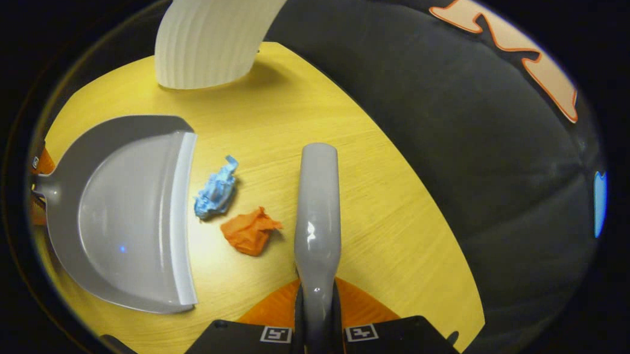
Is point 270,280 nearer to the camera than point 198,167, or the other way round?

point 270,280

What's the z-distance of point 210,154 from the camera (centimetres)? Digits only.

19.4

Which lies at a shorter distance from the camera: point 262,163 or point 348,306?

point 348,306

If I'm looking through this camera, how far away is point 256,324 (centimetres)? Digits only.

6.8

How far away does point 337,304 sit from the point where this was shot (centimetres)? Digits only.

8.8

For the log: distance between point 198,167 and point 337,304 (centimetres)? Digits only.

19.3

